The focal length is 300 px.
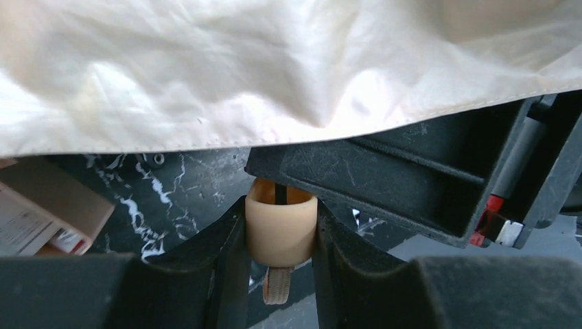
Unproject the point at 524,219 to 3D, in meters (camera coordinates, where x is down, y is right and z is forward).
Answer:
(0.018, 0.080, 0.099)

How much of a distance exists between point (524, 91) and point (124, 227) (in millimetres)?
341

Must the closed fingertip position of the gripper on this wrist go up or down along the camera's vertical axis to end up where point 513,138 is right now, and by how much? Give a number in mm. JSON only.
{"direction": "up", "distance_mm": 27}

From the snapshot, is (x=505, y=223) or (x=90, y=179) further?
(x=90, y=179)

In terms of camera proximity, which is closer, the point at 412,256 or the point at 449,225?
the point at 449,225

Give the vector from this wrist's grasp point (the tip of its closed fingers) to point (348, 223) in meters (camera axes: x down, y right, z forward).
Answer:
(0.058, 0.088, 0.256)

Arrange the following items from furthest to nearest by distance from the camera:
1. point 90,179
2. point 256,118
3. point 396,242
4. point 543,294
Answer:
point 396,242
point 90,179
point 256,118
point 543,294

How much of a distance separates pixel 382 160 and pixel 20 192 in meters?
0.244

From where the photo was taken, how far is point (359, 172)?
0.359ft

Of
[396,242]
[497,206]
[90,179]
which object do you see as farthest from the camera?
[396,242]

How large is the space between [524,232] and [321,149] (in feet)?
0.244

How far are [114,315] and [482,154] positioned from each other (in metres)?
0.111

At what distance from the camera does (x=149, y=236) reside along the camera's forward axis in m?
0.322

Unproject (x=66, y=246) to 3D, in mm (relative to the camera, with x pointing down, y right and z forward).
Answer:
(61, -169, 226)

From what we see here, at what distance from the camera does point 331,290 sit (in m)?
0.079

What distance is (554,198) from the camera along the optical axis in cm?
9.8

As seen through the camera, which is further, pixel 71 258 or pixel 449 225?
pixel 449 225

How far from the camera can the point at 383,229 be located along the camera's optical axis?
16.78 inches

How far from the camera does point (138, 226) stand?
31.6 cm

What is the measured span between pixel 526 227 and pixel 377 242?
0.343m

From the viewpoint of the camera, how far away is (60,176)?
273 mm

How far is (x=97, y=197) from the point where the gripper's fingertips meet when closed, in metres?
0.234

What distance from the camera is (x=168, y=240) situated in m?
0.330

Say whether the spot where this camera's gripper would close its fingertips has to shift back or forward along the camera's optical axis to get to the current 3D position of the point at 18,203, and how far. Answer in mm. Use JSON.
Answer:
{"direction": "forward", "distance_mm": 55}

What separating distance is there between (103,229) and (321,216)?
28.2cm

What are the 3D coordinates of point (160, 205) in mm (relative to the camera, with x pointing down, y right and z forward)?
(41, -135, 320)

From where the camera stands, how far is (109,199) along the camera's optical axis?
0.991 feet
